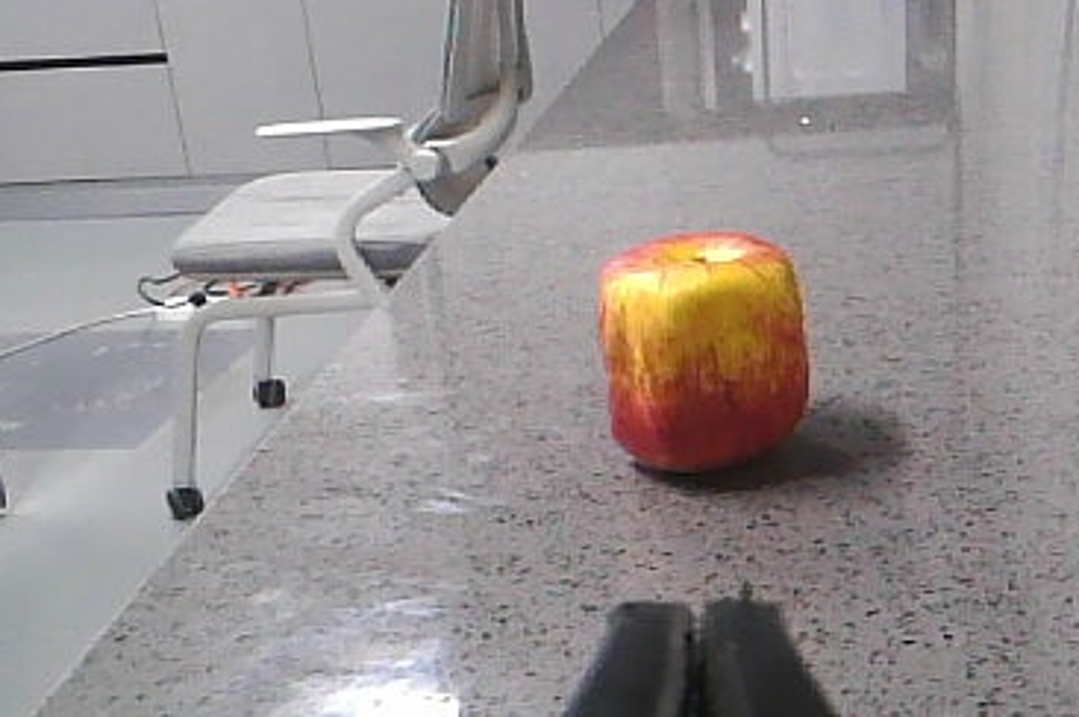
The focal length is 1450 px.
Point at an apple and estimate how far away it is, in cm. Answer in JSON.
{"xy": [704, 310], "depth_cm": 42.0}
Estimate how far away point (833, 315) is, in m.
0.577
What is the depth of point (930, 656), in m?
0.344
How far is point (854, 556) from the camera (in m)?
0.392
